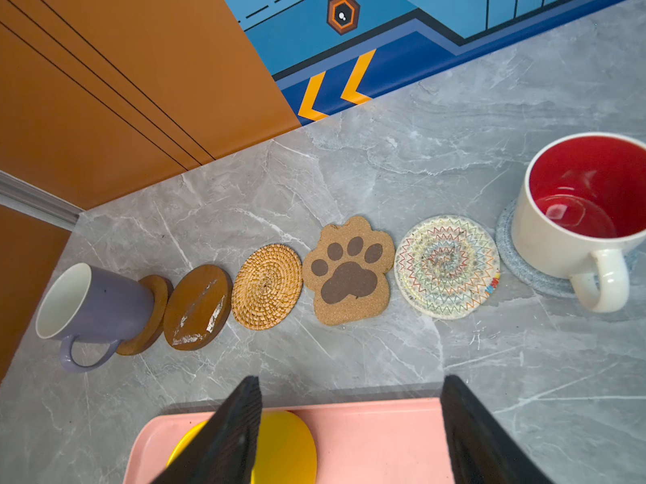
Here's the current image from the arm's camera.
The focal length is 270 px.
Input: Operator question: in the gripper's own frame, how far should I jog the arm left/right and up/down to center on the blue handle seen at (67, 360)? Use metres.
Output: It's 0.327 metres left and 0.174 metres down in the gripper's frame.
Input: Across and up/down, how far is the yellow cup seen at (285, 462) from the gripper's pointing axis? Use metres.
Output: In the gripper frame, pointing the fingers straight at the yellow cup seen at (285, 462) calls for a shift of 0.050 metres left and 0.145 metres down.
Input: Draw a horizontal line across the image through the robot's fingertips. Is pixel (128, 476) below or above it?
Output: In the image, pixel (128, 476) is below the robot's fingertips.
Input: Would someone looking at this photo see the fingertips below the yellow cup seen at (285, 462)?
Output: No.
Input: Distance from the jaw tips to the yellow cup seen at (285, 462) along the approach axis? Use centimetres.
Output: Approx. 4.8 centimetres.
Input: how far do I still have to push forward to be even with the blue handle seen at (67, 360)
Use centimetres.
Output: 15.9 centimetres more.
